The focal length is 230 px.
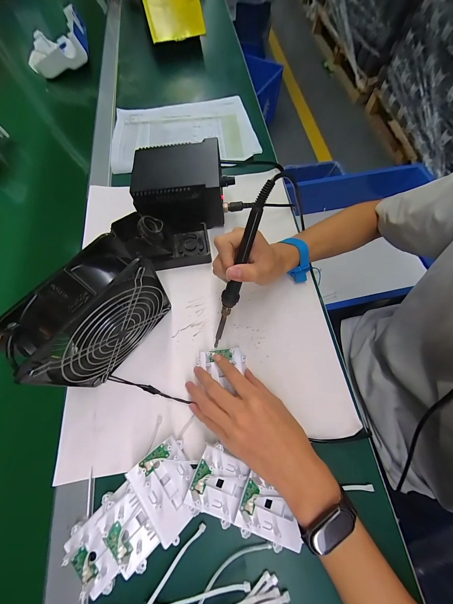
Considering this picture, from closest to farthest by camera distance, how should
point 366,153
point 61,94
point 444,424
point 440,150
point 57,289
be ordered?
1. point 57,289
2. point 444,424
3. point 61,94
4. point 440,150
5. point 366,153

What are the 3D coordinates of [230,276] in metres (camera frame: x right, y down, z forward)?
(0.005, -0.029, 0.256)

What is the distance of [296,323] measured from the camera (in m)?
0.351

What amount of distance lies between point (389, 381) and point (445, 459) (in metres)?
0.123

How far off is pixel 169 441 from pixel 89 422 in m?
0.116

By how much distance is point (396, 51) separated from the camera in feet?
3.549

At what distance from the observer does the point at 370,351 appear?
0.439 m

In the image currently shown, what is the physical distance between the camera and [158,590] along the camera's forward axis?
0.755 feet

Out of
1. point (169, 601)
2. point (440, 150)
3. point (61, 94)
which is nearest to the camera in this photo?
point (169, 601)

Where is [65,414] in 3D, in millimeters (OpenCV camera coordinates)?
(-210, 148, 291)

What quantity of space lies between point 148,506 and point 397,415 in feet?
1.382

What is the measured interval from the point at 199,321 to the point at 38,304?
19.9cm

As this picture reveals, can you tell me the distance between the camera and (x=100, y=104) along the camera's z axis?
23.88 inches

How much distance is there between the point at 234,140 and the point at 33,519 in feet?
3.311

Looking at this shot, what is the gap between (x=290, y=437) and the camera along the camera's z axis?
23.4cm

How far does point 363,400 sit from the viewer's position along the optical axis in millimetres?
436

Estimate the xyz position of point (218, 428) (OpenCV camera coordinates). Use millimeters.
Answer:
(-8, 143, 252)

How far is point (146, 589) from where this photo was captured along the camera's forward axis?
0.756ft

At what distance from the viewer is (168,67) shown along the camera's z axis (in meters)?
0.616

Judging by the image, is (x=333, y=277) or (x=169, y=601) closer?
(x=169, y=601)

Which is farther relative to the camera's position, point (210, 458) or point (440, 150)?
point (440, 150)

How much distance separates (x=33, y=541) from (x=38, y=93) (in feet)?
4.899

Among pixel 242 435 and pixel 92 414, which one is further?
pixel 92 414
